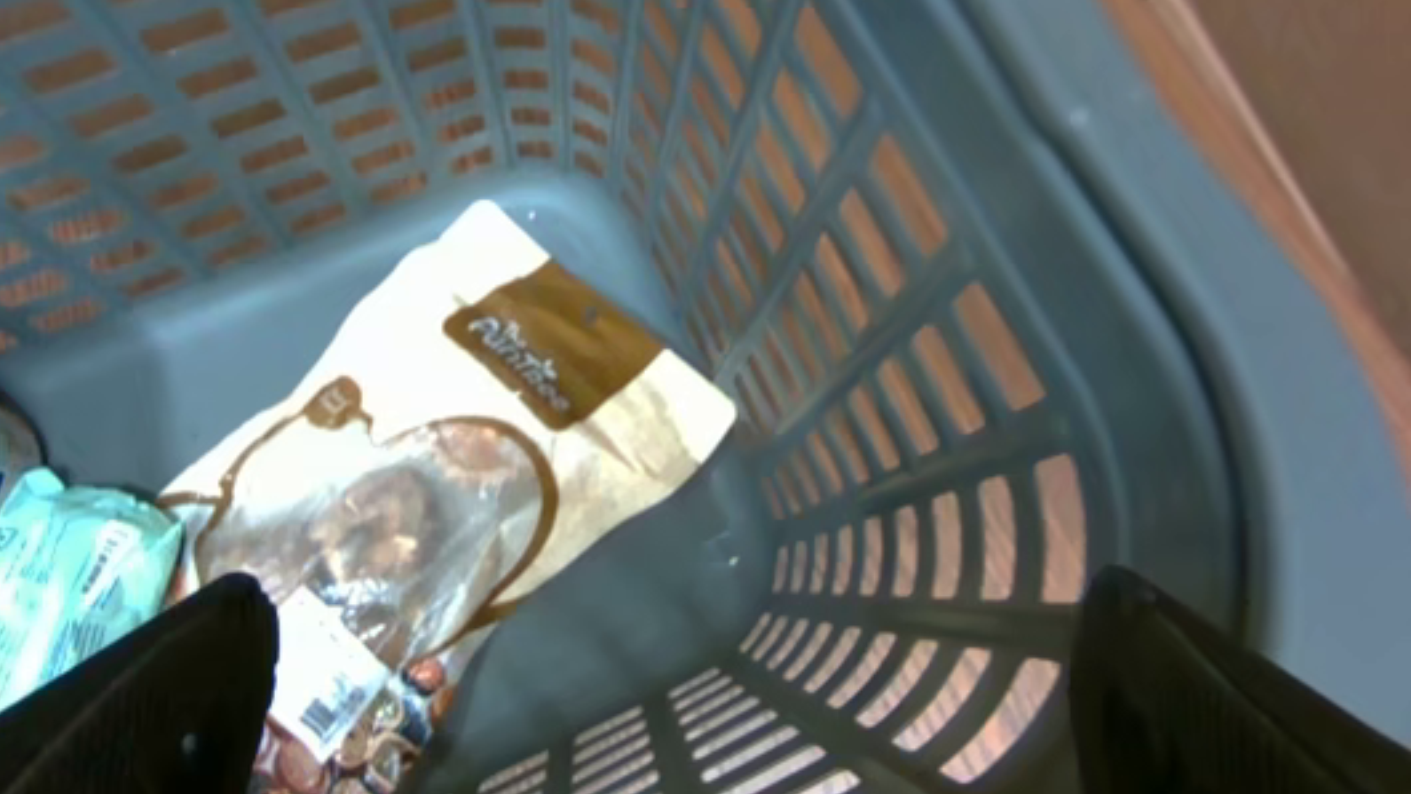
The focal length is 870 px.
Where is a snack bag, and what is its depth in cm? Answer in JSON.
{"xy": [493, 422], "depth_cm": 32.6}
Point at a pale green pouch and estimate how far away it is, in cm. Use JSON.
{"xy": [78, 555], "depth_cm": 30.5}
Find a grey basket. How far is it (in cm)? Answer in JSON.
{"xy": [185, 59], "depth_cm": 26.1}
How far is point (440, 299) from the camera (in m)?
0.35
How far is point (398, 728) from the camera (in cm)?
29.5
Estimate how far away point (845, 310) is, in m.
0.21
